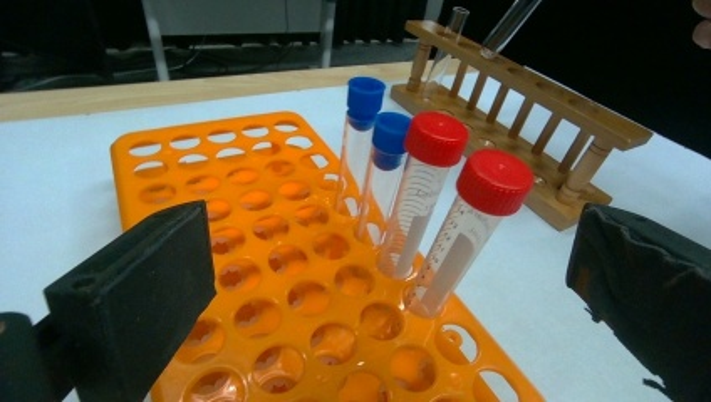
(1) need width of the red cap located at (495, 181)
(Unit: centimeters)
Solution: 2.0
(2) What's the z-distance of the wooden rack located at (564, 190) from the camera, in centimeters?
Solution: 28.9
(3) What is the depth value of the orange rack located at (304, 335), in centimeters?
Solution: 14.2
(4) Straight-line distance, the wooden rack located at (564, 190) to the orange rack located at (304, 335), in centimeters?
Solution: 24.5
